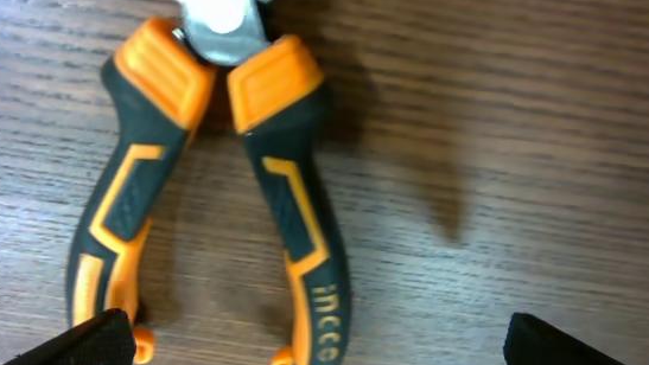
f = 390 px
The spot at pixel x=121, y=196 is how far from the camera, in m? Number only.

0.083

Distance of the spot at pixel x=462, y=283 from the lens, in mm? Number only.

118

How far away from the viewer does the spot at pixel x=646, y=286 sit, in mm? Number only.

119

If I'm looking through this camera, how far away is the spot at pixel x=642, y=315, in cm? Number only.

12.4

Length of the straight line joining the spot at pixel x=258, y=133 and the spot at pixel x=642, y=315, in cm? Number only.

13.7

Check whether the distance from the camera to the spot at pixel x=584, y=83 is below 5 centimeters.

no

